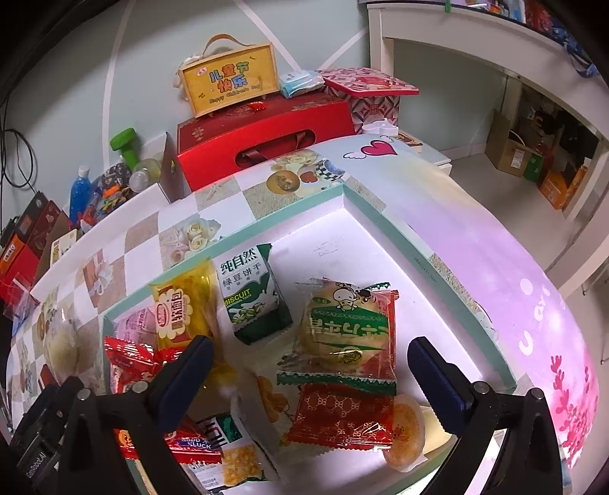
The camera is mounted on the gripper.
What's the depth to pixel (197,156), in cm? 32.5 centimetres.
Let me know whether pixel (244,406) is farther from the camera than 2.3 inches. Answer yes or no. Yes.
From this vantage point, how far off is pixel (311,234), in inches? 8.8 inches.
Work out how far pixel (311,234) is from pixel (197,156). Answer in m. 0.262 metres.
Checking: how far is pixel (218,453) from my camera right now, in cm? 10.4 centimetres.
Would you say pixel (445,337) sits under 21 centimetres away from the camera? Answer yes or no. Yes.
